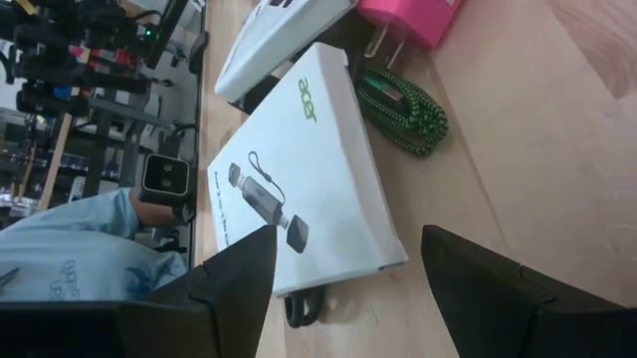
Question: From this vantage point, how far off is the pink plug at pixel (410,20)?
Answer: 0.134 m from the camera.

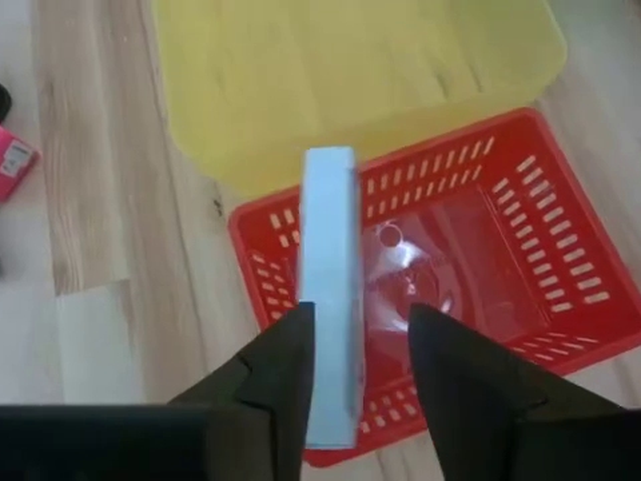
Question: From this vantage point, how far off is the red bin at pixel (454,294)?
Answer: 0.231 m from the camera.

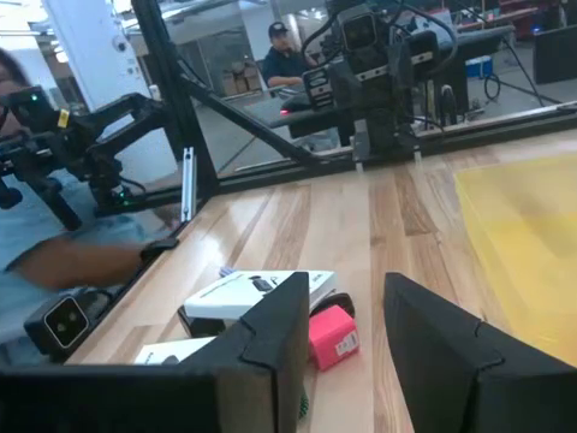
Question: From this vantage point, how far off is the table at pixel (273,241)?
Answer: 0.550 m from the camera.

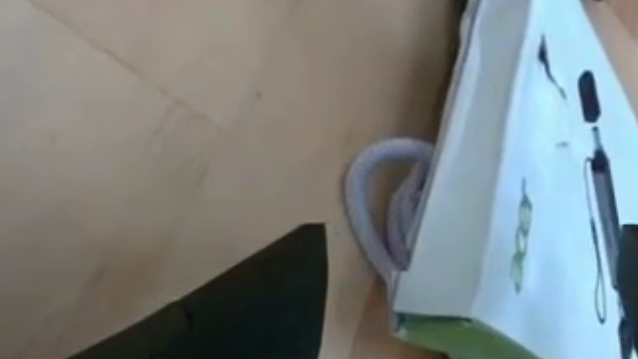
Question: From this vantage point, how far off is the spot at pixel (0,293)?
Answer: 0.095 m from the camera.

